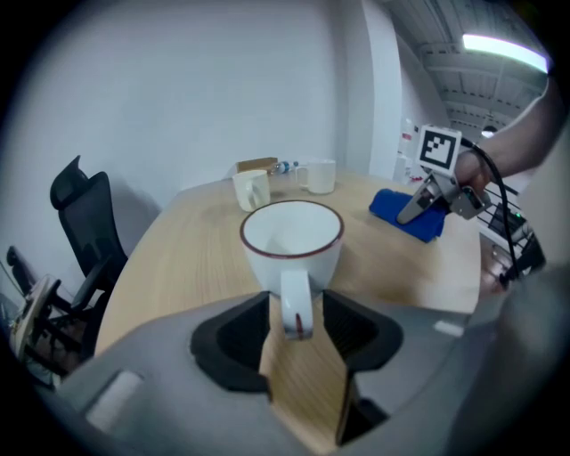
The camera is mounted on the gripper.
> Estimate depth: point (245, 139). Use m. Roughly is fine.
0.69 m
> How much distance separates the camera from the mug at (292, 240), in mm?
140 mm
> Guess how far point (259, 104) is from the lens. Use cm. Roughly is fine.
62 cm
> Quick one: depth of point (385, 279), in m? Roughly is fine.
0.14 m
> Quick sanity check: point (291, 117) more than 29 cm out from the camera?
yes
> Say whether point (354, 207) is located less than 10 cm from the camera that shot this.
no
